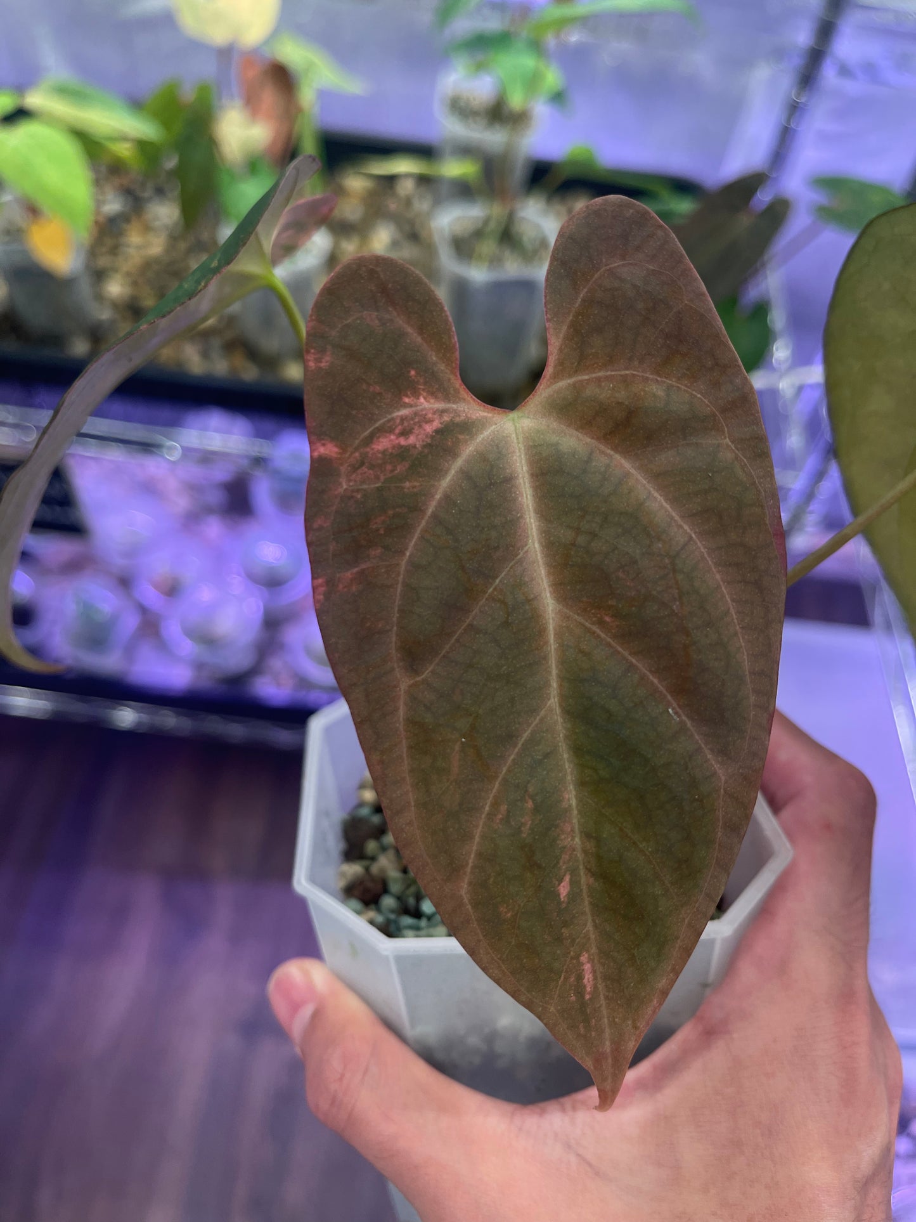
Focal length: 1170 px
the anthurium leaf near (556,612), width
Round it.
7 cm
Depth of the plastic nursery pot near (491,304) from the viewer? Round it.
47 cm
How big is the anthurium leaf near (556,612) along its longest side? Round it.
14 cm
